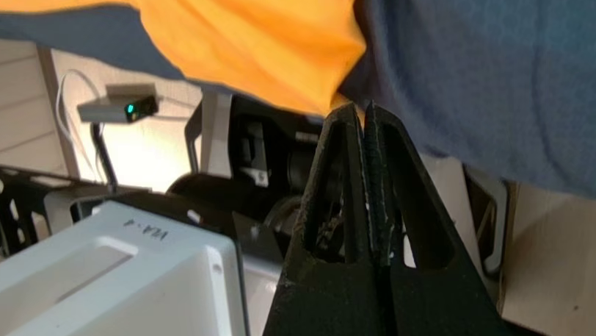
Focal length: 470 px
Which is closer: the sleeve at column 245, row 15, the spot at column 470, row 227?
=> Going with the sleeve at column 245, row 15.
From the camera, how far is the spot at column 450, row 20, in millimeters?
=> The camera is 209 mm from the spot at column 450, row 20.
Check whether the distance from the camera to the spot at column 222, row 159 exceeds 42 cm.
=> Yes
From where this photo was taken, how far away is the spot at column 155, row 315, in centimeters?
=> The spot at column 155, row 315 sits about 42.0 cm away.
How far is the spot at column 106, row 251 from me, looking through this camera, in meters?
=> The camera is 0.488 m from the spot at column 106, row 251.
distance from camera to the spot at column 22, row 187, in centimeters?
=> I'd say 62.6 cm.
